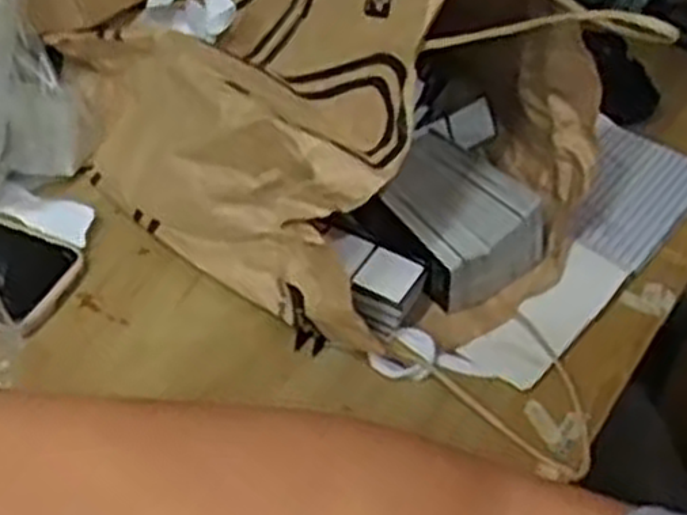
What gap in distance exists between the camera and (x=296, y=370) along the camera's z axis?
59.3cm

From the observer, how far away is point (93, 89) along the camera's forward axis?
704mm

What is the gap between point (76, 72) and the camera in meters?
0.702

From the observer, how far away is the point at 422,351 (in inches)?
23.35

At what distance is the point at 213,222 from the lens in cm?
60.5

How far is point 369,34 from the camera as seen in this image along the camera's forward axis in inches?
20.94

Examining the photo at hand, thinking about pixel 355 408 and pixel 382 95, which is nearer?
pixel 382 95

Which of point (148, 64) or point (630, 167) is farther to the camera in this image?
point (630, 167)

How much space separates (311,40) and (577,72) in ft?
0.515

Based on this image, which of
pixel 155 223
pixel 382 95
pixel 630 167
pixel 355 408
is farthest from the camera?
pixel 630 167

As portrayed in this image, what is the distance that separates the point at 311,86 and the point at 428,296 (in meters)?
0.154

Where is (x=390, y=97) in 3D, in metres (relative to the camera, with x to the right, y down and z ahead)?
(0.024, -0.081, 0.516)

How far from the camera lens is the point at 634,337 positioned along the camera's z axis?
24.84 inches

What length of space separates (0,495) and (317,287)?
0.333 meters

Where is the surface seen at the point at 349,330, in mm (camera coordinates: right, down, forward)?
(3, 40, 564)

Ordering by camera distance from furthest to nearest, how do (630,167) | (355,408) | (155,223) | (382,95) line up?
1. (630,167)
2. (155,223)
3. (355,408)
4. (382,95)

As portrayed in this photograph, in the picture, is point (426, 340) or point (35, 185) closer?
point (426, 340)

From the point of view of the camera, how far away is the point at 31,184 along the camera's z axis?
26.44 inches

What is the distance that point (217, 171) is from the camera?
1.899ft

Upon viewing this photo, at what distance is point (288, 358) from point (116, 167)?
0.178 meters

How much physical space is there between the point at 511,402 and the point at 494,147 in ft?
0.644

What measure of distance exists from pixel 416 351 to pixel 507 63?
0.199 m

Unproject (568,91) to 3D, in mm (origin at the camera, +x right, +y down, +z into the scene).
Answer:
(136, -100, 619)
